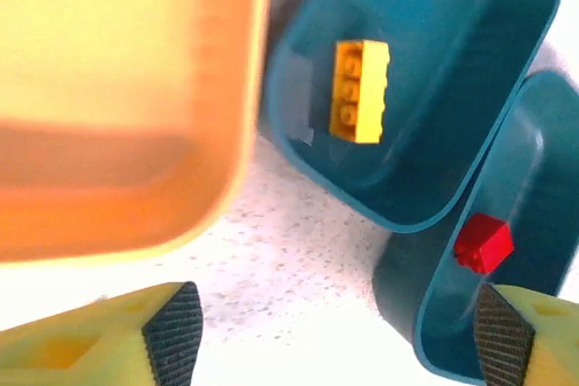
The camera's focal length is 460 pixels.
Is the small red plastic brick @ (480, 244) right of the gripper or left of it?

Right

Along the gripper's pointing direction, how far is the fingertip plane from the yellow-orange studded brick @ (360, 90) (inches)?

8.0in

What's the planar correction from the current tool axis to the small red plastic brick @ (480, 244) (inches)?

Right 4.7in, then down 7.1in

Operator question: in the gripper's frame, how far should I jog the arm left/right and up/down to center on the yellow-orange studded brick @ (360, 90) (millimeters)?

Right 13mm, then down 30mm

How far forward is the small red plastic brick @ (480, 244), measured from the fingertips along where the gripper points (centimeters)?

23.7cm

